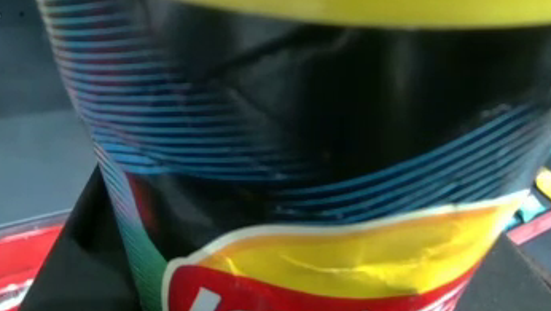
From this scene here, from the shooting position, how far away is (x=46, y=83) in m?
0.480

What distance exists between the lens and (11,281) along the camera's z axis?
0.361 metres

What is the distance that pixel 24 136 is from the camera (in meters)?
0.425

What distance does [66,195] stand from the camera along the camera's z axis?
394mm
